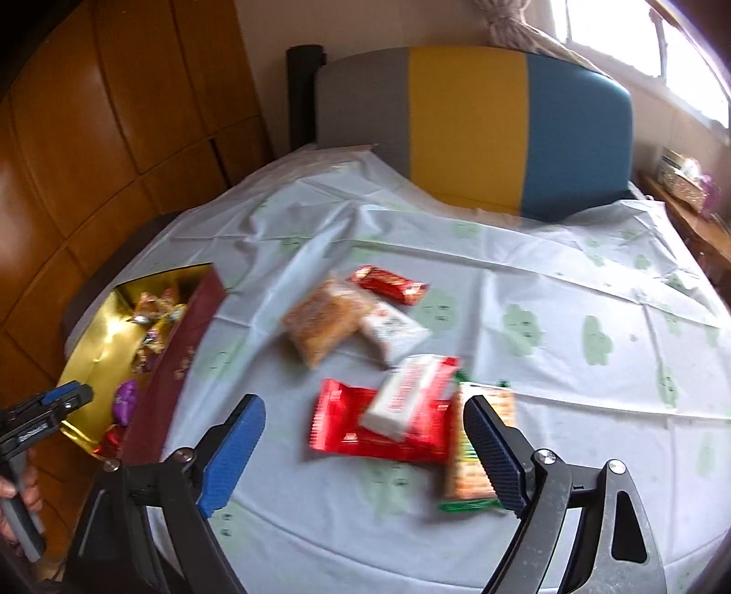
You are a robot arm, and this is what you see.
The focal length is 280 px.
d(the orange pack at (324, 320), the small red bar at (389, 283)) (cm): 8.5
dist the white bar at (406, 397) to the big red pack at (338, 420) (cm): 5.7
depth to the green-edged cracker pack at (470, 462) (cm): 16.4
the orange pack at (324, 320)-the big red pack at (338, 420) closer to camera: big red pack
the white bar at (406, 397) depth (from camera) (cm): 19.3
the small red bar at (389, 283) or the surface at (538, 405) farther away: small red bar at (389, 283)
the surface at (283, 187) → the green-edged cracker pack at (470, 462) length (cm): 55.8
